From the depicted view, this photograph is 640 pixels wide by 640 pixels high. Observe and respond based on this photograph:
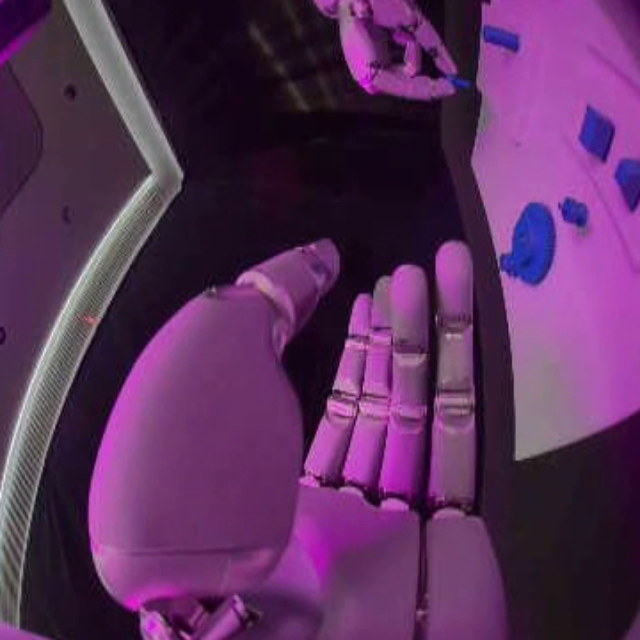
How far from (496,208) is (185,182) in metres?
1.414

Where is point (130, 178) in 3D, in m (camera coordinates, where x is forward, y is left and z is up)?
(0.970, 0.990, 0.640)

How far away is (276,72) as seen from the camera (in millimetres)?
779

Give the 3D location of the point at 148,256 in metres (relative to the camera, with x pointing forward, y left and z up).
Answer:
(0.977, 0.824, 0.264)

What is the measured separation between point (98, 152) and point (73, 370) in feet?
3.081

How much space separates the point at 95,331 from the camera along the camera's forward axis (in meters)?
0.898

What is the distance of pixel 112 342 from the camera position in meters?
0.833

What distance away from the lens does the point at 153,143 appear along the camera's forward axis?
3.338 ft

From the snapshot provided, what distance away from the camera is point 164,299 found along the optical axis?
0.833 meters

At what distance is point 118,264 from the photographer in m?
0.950

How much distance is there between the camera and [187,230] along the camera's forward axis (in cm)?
95.8

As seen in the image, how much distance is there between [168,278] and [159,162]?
654 millimetres

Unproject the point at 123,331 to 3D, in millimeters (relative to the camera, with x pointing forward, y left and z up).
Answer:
(836, 855, -25)

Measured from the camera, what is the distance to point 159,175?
3.506ft

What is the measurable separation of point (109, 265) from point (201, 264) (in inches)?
24.14

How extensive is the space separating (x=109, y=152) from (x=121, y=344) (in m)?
0.849

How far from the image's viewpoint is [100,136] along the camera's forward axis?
0.798 meters
